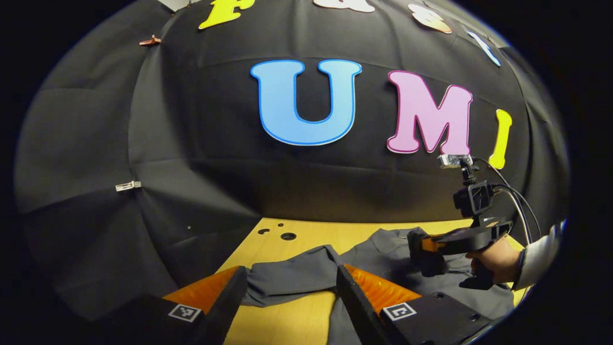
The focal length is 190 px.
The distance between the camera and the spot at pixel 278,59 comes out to 0.485 meters.
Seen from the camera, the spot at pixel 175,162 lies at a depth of 0.568 meters.
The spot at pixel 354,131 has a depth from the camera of 0.552 meters.
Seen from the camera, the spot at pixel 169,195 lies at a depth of 0.542 meters.
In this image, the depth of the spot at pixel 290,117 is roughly 0.541 meters.
